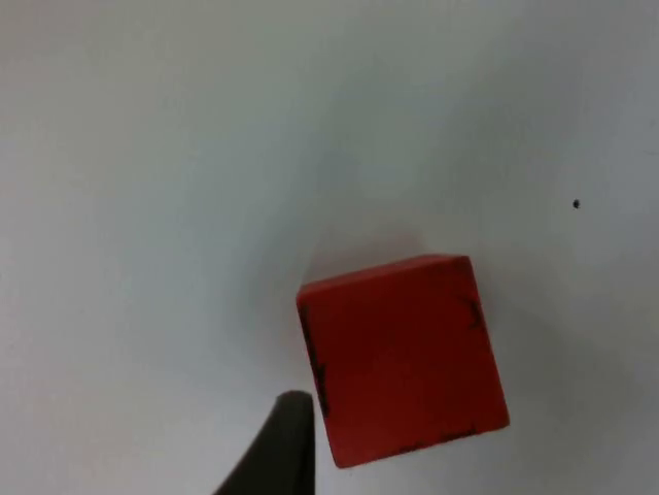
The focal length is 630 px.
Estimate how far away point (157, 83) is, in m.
0.221
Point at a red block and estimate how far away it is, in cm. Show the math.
Position in the image: (404, 365)
Edges: (316, 378), (488, 336)
Size in the image = sqrt((488 - 316)**2 + (378 - 336)**2) = 177 px
Actual size ~ 4.6 cm
Distance = focal length * actual size / size in the image = 630 * 4.6 / 177 = 16.4 cm
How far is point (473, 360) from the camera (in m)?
0.164
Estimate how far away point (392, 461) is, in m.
0.221
